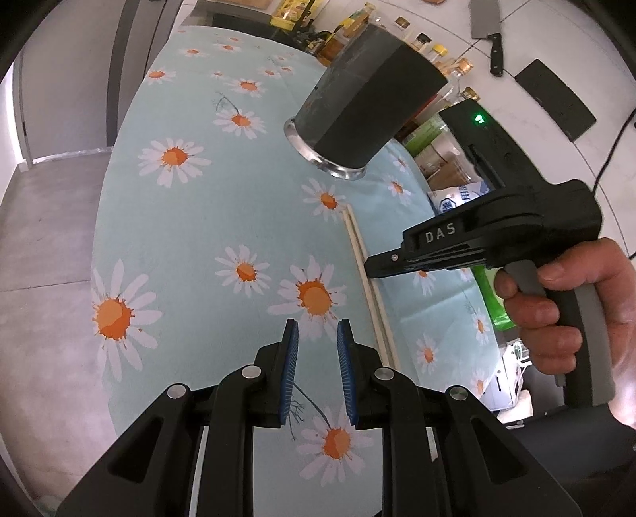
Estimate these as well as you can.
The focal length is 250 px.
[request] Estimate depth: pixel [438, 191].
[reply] about 14.7 inches
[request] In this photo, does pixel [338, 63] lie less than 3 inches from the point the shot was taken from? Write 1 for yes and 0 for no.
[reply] 0
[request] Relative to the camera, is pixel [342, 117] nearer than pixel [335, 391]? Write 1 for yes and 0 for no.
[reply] 0
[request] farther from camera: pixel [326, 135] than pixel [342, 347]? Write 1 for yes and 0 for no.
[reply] 1
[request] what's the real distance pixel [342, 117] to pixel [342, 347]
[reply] about 8.4 inches
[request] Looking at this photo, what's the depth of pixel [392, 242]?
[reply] about 10.3 inches
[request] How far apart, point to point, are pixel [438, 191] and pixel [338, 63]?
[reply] about 10.9 inches
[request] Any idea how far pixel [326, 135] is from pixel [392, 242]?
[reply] about 5.3 inches
